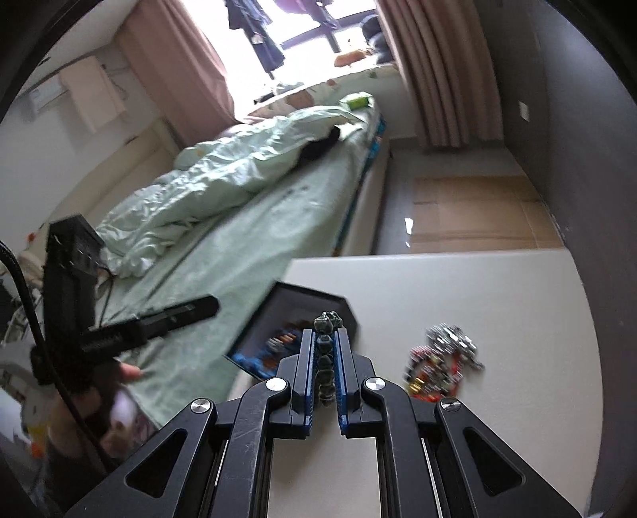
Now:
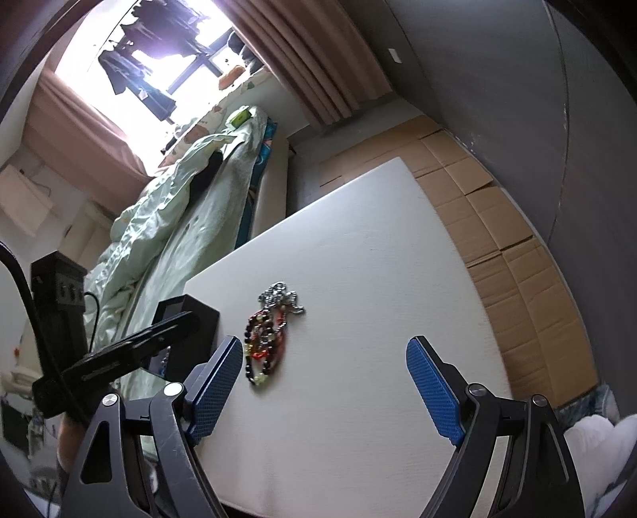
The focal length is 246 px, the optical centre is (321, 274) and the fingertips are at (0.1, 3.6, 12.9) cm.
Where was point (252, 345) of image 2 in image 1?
[418, 386]
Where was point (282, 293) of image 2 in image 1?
[464, 342]
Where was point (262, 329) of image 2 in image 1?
[432, 372]
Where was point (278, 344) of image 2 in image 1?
[451, 394]
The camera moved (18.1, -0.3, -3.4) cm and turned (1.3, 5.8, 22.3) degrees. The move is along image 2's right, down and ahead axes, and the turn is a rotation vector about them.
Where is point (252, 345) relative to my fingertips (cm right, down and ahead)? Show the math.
Same point in image 1: (418, 386)
Lens distortion: too large to triangulate
Depth ≈ 25.0 cm
Right of the camera ≈ -7.4 cm
Down from the camera ≈ 7.6 cm
From the fingertips = (right, down, depth) - fingertips = (-7.4, 7.6, 25.0) - (0.1, 3.6, 12.9) = (-7.5, 4.0, 12.1) cm
Between the fingers? no
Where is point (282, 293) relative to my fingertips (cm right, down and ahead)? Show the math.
Same point in image 1: (464, 342)
Lens distortion: too large to triangulate
Depth ≈ 26.3 cm
Right of the camera = (x - centre x) × depth / focal length = (282 - 321) × 26.3 / 246 = -4.2 cm
Down from the camera = (y - centre y) × depth / focal length = (293 - 274) × 26.3 / 246 = 2.0 cm
From the fingertips = (right, down, depth) - fingertips = (-4.2, 2.0, 26.3) - (0.1, 3.6, 12.9) = (-4.3, -1.6, 13.4) cm
Between the fingers? no
